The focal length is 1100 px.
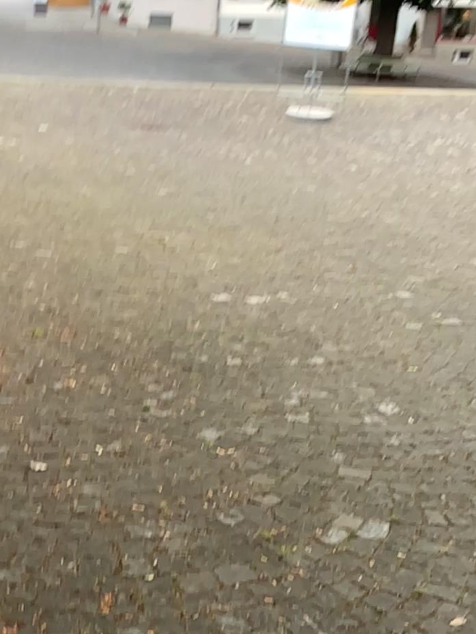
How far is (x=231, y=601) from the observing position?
306 centimetres

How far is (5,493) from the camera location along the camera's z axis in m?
3.59

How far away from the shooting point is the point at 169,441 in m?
4.07

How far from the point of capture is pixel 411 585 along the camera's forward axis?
321 centimetres

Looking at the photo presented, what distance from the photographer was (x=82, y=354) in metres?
4.94

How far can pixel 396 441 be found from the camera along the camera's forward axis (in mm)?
4244

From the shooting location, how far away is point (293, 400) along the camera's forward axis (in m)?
4.58
